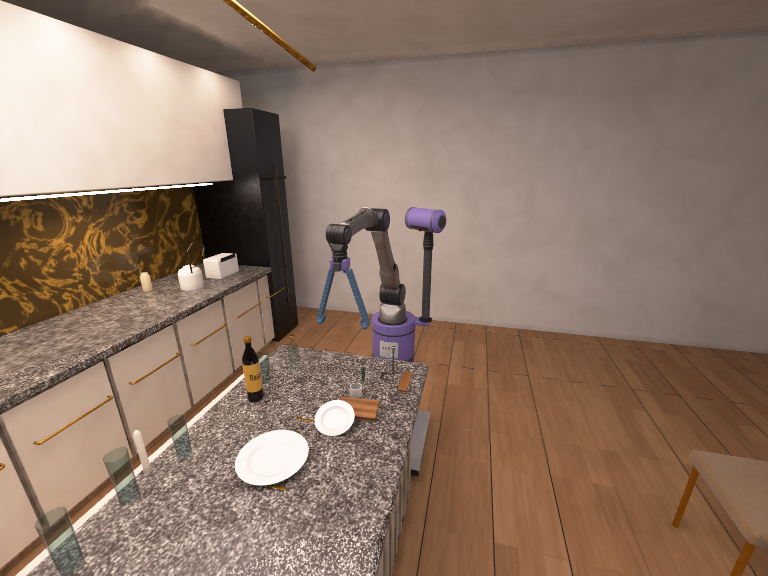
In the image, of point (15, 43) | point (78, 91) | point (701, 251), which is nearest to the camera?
point (15, 43)

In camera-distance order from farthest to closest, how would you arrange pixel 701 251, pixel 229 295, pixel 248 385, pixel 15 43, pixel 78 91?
pixel 701 251 → pixel 229 295 → pixel 78 91 → pixel 15 43 → pixel 248 385

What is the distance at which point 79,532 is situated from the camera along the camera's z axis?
112.8 cm

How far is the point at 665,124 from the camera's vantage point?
11.434 feet

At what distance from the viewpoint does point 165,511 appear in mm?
1195

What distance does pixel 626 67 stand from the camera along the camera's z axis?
3418 mm

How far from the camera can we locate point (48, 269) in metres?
2.597

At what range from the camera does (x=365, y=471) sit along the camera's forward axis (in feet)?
4.420

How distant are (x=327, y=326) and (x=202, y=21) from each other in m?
3.275

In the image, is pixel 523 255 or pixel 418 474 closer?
pixel 418 474

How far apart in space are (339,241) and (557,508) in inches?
83.46

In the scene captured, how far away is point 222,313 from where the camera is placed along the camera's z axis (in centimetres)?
327.7

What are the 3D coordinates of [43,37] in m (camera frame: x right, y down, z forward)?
(-1.949, -1.434, 2.018)

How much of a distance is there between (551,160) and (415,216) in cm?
261.2

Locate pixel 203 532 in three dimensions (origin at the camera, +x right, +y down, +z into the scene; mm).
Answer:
(-577, 781, 1127)

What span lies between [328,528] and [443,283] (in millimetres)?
3675

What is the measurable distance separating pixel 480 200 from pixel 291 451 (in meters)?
3.534

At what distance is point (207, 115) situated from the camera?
3260mm

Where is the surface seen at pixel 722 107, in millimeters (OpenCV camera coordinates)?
(3204, -1708, 3337)

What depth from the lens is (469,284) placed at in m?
4.505

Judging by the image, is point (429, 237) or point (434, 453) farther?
point (434, 453)

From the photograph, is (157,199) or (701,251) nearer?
(157,199)

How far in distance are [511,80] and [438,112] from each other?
0.796m
